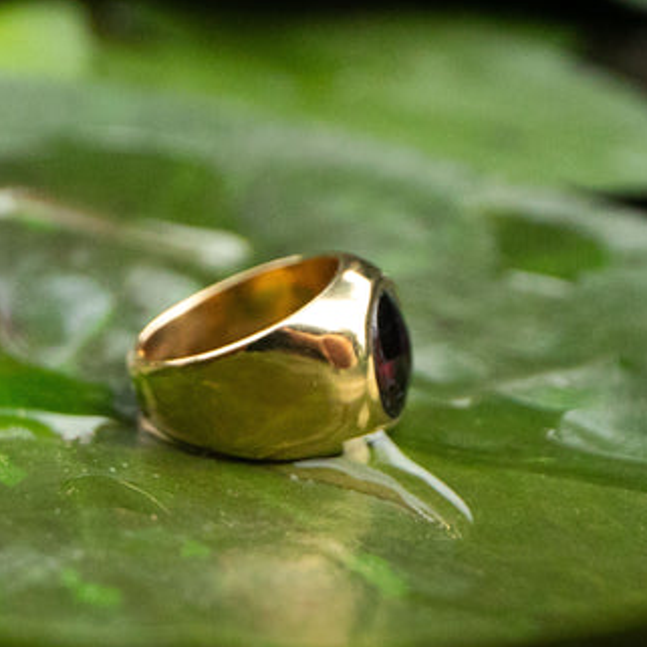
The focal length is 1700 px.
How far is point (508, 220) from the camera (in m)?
0.19
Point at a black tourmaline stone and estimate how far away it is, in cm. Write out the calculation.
Location: (392, 355)
Edges: (385, 291), (396, 416)
Size in pixels = sqrt((396 - 385)^2 + (416 - 291)^2) = 125 px
Real size: about 1.1 cm
Distance = focal length * real size / size in pixels = 1700 * 1.1 / 125 = 15.0 cm
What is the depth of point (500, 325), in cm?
16.8
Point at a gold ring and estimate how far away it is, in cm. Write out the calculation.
Location: (277, 359)
Edges: (138, 390), (408, 331)
Size in pixels = sqrt((408 - 138)^2 + (390 - 331)^2) = 276 px
Real size: about 2.4 cm
Distance = focal length * real size / size in pixels = 1700 * 2.4 / 276 = 14.8 cm
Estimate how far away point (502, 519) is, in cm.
13.4
